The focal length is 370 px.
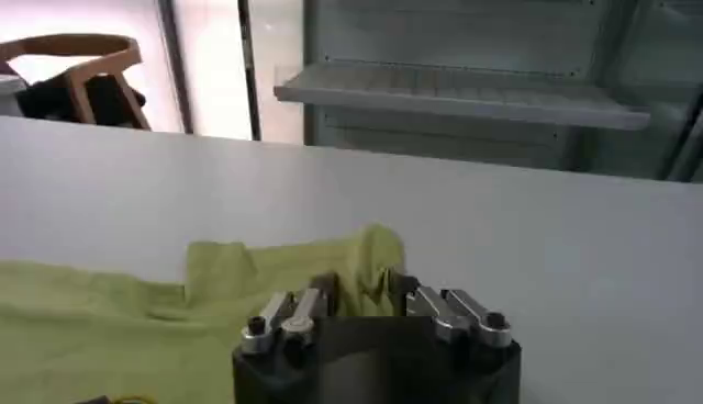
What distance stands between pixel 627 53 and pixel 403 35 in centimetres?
63.0

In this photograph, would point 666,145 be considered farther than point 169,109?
No

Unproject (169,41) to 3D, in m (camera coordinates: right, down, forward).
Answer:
(-0.807, -0.727, 1.564)

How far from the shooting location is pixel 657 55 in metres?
0.837

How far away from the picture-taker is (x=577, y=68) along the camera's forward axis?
1130mm

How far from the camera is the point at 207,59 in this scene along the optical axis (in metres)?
1.588

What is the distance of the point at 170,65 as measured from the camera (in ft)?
5.349

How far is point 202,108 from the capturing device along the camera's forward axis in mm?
1724

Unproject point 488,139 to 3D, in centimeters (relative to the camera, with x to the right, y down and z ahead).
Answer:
(46.6, -24.2, 127.7)

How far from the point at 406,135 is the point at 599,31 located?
649 mm

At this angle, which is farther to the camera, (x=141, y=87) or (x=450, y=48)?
(x=141, y=87)

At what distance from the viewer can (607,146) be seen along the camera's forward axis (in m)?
0.994

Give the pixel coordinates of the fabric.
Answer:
(352, 269)

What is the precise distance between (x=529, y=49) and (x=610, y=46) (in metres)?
0.213

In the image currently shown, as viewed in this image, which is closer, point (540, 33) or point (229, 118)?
point (540, 33)

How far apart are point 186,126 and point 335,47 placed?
961 millimetres

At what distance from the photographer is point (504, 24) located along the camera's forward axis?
3.652 ft

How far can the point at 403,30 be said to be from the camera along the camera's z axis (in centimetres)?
117.2
